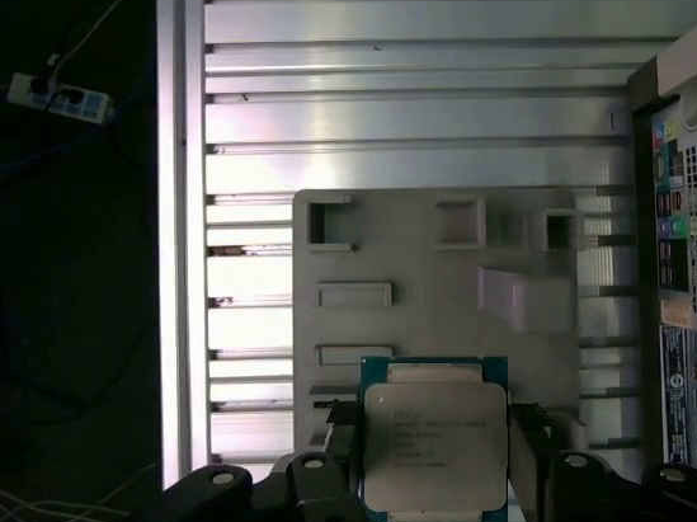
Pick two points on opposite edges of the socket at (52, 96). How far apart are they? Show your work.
Real size ≈ 23.9 cm
Endpoints: (11, 86), (111, 111)
Apparent size = √((111 - 11)² + (111 - 86)²) = 103 px
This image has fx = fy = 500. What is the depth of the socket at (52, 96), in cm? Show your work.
Depth = focal length × real size / apparent size = 500 × 23.9 / 103 = 116.0 cm
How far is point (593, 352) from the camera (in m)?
0.390
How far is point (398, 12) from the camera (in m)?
0.395
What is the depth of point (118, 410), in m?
1.167
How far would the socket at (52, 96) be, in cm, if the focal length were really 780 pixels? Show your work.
Depth = focal length × real size / apparent size = 780 × 23.9 / 103 = 181.0 cm
